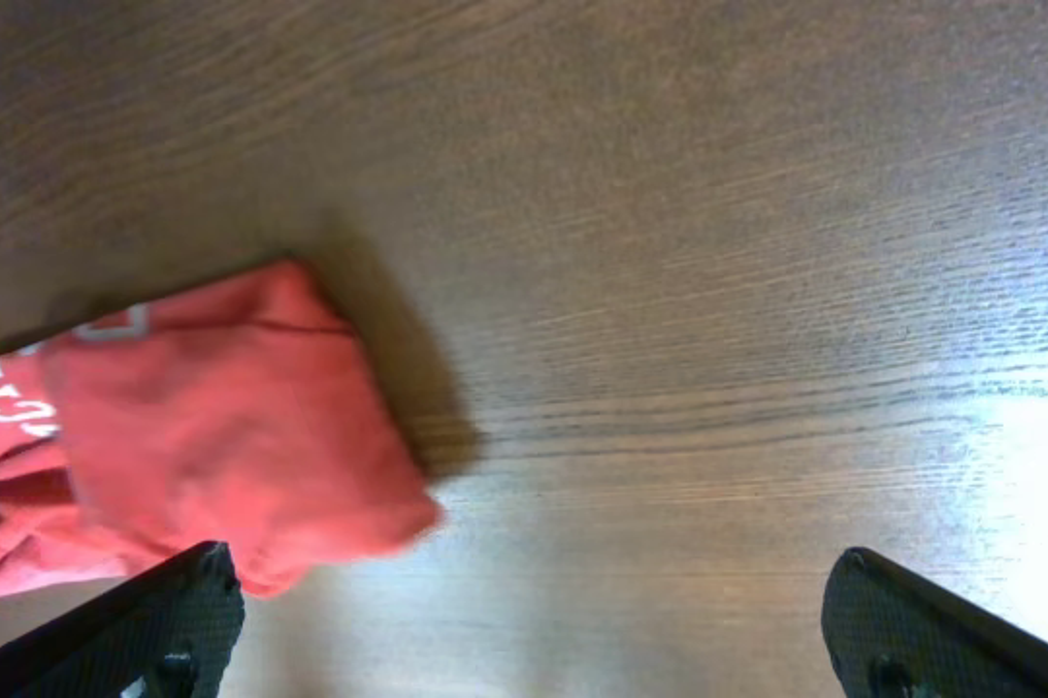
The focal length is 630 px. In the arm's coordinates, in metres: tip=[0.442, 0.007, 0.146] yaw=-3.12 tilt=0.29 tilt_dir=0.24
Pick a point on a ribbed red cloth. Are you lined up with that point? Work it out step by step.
Ribbed red cloth: pixel (181, 427)
Where the gripper would land: (656, 249)
Error right in the picture ~ -0.195 m
Error up in the picture ~ -0.087 m
Picture right, in the arm's axes = (cos(yaw), sin(yaw)) = (cos(-3.12), sin(-3.12)) = (-1.000, -0.022)
Picture up, in the arm's axes = (-sin(yaw), cos(yaw)) = (0.022, -1.000)
Move = error right * picture right + error up * picture up = -0.195 * (-1.000, -0.022) + (-0.087) * (0.022, -1.000) = (0.193, 0.091) m
Target = tip + move = (0.442, 0.007) + (0.193, 0.091) = (0.635, 0.098) m
Length of the move = sqrt(0.193**2 + 0.091**2) = 0.213 m
Lined up (within 0.02 m)? 0.213 >= 0.02, so no
